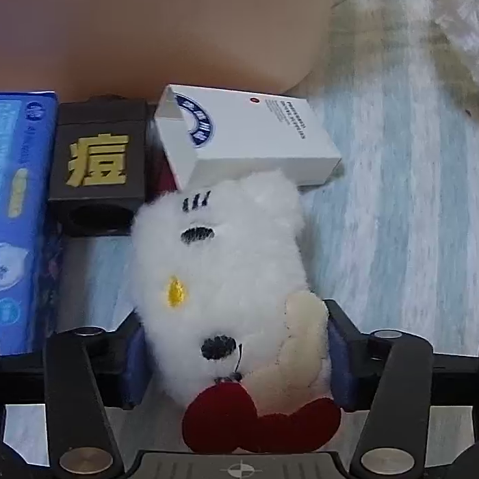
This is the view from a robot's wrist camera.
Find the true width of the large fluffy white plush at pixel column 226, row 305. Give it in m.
Approximately 0.044 metres.
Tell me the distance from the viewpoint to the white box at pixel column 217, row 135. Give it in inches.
Looks like 6.3 inches.
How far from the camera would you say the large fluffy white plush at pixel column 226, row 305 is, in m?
It's about 0.125 metres away.
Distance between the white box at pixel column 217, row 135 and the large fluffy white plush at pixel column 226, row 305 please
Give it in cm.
I'd say 5.7 centimetres.
